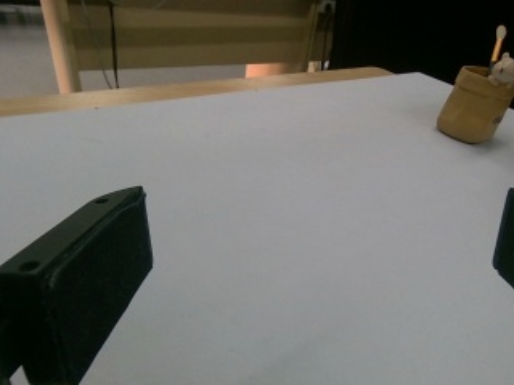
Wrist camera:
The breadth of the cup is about 6.6 centimeters.
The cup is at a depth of 41.1 centimeters.
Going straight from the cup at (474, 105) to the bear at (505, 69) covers 4.8 centimeters.
